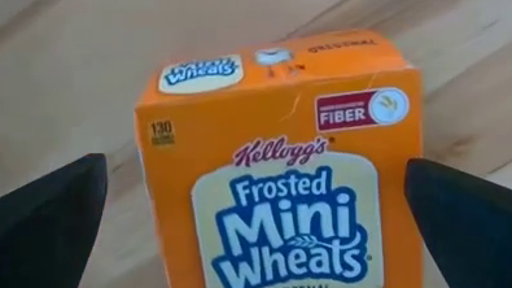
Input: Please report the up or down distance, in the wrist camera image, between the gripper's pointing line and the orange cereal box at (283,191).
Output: 0.5 cm down
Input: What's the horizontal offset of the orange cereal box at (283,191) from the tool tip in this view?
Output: 0.6 cm to the right
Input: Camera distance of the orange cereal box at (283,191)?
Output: 11.0 cm
